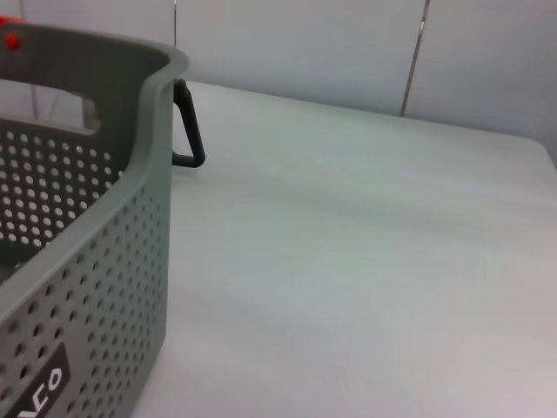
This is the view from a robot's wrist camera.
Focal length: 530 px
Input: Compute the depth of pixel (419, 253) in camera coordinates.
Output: 498 mm.
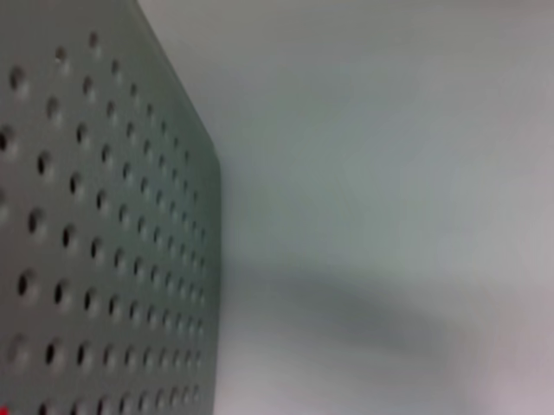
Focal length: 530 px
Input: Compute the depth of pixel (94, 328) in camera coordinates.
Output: 104 mm.
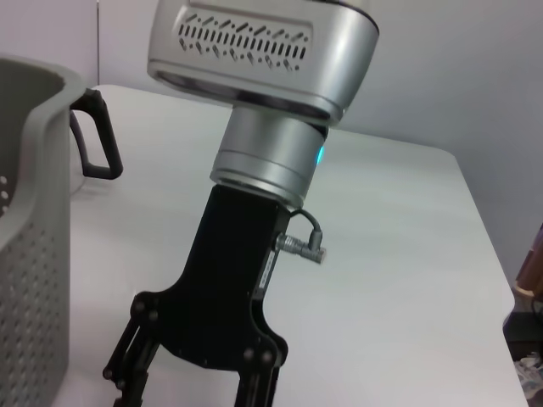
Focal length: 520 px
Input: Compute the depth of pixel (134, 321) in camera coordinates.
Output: 265 mm.
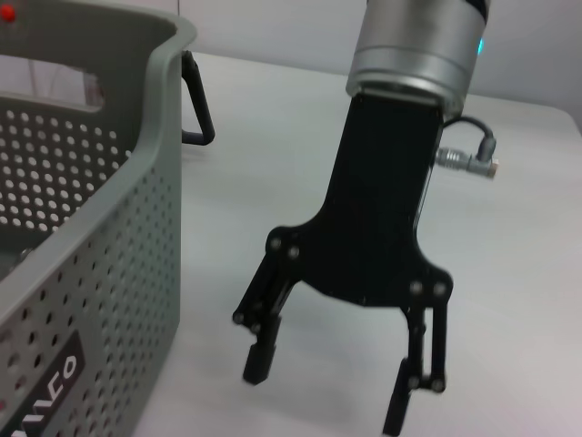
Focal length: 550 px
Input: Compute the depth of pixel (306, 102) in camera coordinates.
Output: 736 mm.
